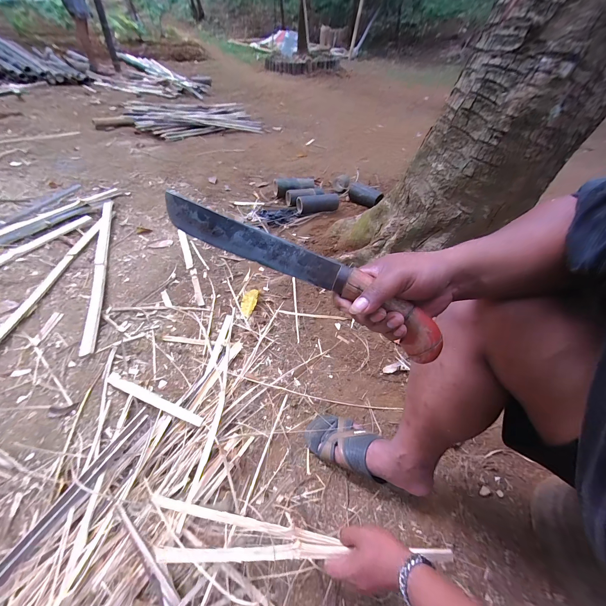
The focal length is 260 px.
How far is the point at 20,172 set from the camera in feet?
4.755

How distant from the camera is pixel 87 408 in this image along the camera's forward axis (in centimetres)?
63.3

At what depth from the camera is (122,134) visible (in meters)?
2.018

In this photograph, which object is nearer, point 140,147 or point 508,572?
point 508,572

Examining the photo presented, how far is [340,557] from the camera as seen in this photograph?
16.21 inches

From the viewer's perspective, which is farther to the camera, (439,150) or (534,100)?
(439,150)

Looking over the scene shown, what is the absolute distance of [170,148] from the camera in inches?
78.58

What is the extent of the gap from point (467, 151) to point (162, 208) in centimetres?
133.4

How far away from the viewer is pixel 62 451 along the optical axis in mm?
561

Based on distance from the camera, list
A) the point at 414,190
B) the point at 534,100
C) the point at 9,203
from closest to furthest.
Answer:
the point at 534,100, the point at 414,190, the point at 9,203

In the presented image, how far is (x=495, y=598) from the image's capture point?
470 mm

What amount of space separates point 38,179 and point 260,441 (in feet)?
6.083

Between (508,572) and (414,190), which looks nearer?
(508,572)

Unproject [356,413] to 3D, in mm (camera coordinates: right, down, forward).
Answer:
(140, 288, 683)

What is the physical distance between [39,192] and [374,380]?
182.4 centimetres

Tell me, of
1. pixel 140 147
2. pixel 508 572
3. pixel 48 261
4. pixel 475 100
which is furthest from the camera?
pixel 140 147

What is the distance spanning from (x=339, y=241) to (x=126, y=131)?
2007mm

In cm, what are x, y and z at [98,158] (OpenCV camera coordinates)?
(-134.1, -94.9, 171.8)

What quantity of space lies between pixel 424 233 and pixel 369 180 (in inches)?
50.87

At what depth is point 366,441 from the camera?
1.928ft

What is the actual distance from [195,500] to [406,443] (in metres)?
0.432

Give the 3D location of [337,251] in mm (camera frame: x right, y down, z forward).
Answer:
(178, -266, 1344)

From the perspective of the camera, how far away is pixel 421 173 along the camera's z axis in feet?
2.830
